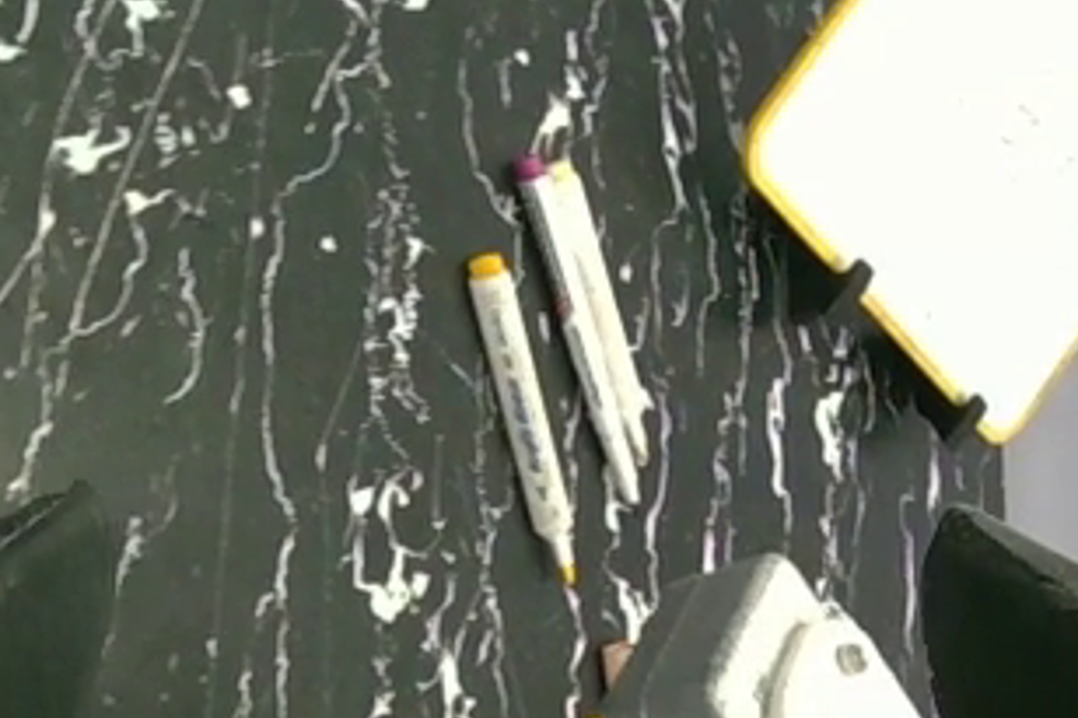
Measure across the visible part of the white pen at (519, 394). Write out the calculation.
Physical size ≈ 11.3 cm
Edges: (483, 254), (568, 583)
Size in the image = √((568 - 483)² + (583 - 254)²) = 340 px
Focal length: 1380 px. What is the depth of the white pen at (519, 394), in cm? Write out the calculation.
Distance = focal length × physical size / size in the image = 1380 × 11.3 / 340 = 45.9 cm
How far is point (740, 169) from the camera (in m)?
0.55
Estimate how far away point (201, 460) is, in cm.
34.9
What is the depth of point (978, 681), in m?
0.13
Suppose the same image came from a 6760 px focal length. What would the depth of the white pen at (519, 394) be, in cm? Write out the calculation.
Distance = focal length × physical size / size in the image = 6760 × 11.3 / 340 = 224.7 cm
